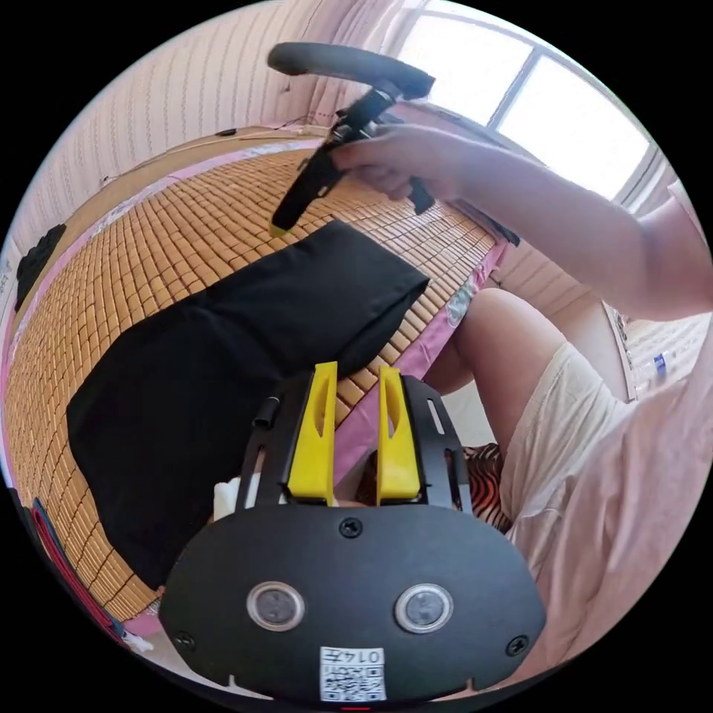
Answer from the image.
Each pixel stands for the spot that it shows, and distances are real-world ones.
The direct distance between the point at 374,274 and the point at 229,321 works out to 24.1 centimeters.
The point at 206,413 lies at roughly 19.5 centimeters from the camera.
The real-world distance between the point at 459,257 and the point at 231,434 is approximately 59.3 centimeters.
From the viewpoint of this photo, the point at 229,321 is 25.1 centimeters away.
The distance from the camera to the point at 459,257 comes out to 46.2 centimeters.
